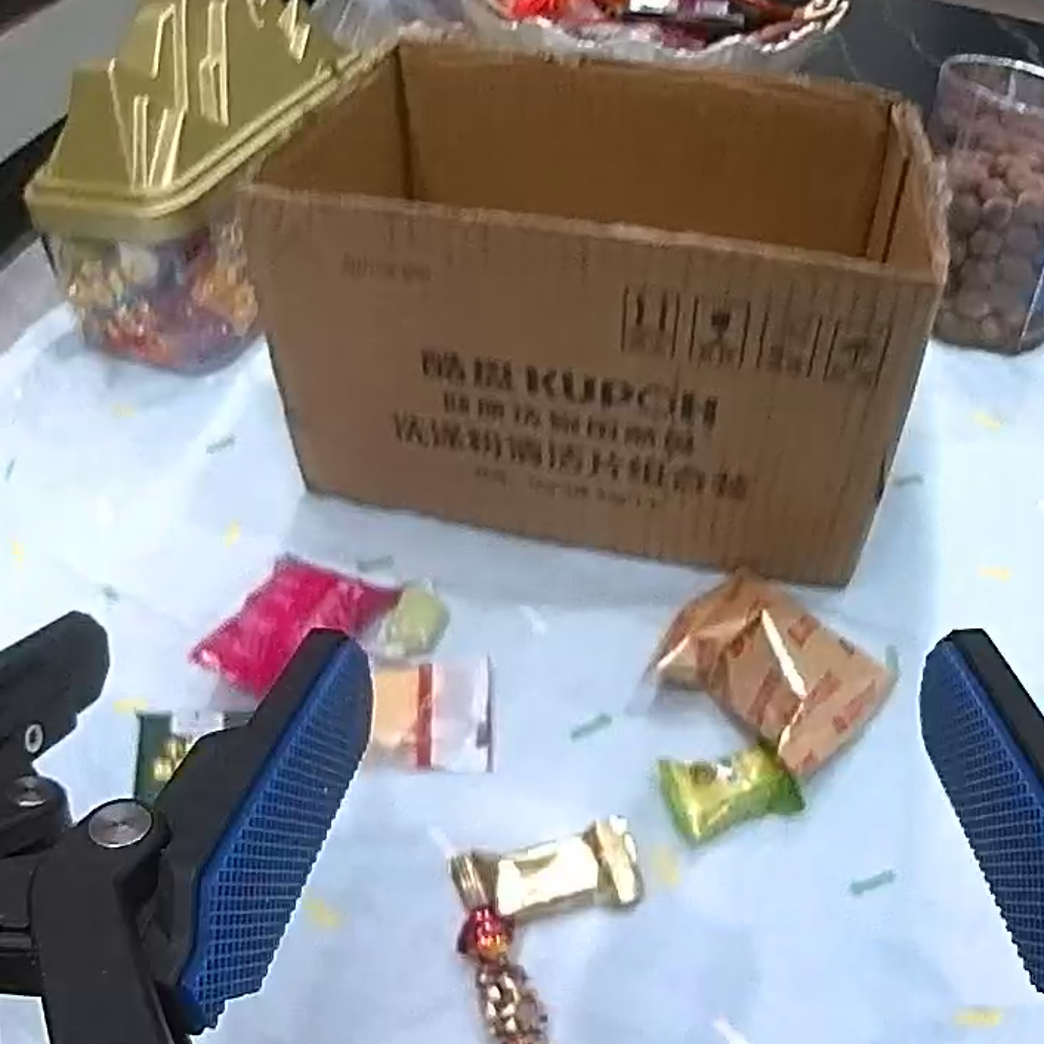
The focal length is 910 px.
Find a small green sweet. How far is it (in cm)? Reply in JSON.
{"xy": [726, 796], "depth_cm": 27.7}
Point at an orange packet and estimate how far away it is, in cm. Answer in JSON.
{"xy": [775, 675], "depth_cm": 28.8}
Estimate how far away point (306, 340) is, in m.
0.319
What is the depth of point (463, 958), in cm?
23.8
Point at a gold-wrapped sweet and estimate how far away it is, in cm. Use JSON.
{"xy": [553, 874], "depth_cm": 25.6}
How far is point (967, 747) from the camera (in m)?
0.103
